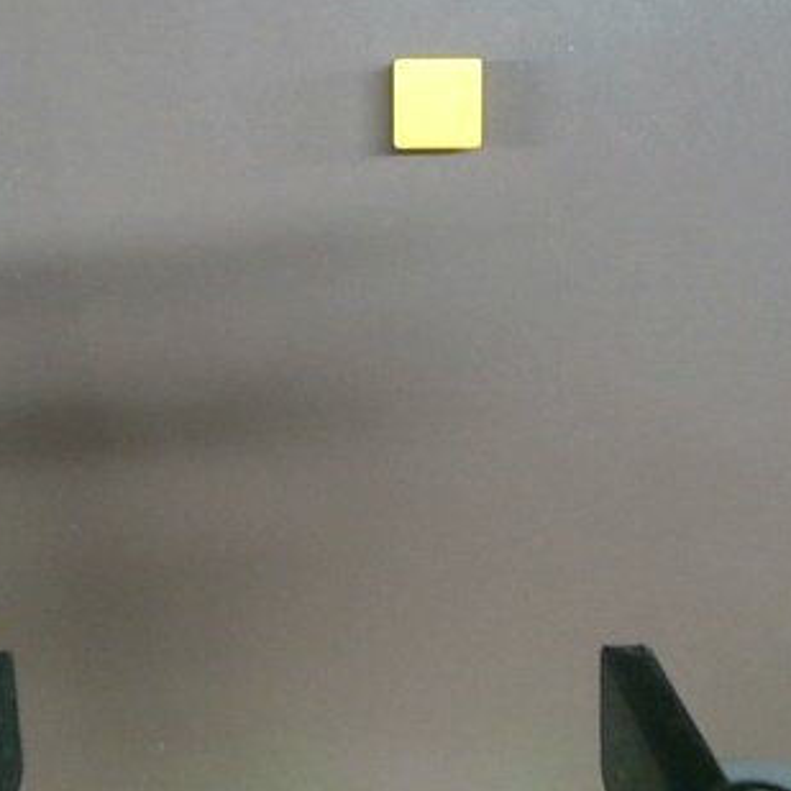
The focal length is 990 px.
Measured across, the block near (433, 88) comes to 2 inches.
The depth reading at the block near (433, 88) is 22 inches.
